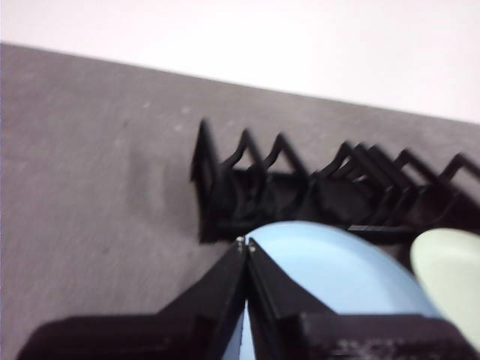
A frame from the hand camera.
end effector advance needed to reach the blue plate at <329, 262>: 19.1 cm
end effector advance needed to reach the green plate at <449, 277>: 20.8 cm
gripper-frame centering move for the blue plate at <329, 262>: 8.8 cm right and 13.6 cm down
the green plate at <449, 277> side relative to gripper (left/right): right
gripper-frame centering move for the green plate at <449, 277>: 23.0 cm right and 16.6 cm down
